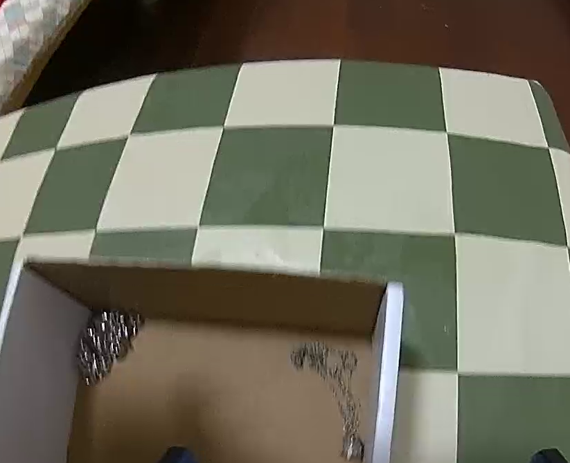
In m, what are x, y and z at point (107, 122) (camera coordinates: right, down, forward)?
(-0.147, -0.096, 0.324)

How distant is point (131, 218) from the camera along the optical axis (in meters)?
0.27

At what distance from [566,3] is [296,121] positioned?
4.644 ft

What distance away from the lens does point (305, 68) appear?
0.32m

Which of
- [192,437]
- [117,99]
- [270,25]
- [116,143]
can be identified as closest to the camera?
[192,437]

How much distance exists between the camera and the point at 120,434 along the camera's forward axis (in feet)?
0.68

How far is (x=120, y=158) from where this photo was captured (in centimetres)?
30.1

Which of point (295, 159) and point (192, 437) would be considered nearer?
point (192, 437)

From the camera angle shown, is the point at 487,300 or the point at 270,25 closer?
the point at 487,300

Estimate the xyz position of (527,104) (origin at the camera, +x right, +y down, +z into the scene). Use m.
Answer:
(0.178, -0.108, 0.284)

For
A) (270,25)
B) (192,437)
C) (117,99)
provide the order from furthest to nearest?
(270,25) > (117,99) > (192,437)

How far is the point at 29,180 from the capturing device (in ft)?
1.02

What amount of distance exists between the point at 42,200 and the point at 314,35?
0.91 metres

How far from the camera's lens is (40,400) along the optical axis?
0.622 ft

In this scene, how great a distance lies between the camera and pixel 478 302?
0.706ft

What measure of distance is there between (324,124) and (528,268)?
16.1 cm

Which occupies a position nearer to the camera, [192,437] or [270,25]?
[192,437]

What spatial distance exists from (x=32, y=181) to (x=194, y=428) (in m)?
0.25

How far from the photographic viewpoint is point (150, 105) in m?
0.32

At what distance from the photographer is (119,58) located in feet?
3.67

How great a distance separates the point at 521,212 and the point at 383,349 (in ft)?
0.52

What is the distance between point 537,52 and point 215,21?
0.89 metres

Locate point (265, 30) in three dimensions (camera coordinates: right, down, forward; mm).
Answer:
(-73, -551, 1072)
